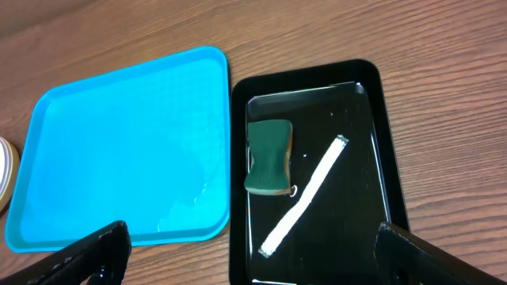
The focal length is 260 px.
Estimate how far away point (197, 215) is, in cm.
35.4
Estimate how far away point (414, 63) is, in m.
0.332
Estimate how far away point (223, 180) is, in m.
0.358
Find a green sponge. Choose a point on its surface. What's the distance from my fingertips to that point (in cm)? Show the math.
Where the fingertips would meet: pixel (250, 235), depth ≈ 9.5 cm
Green sponge: pixel (268, 155), depth ≈ 32.0 cm
Ahead = object depth - fingertip depth = 32.0 - 9.5 = 22.5 cm
Right of the fingertips ≈ 2.2 cm
Down from the fingertips ≈ -1.7 cm
Straight-line distance = sqrt(ahead^2 + right^2 + down^2) = sqrt(22.5^2 + 2.2^2 + (-1.7)^2) = 22.7 cm
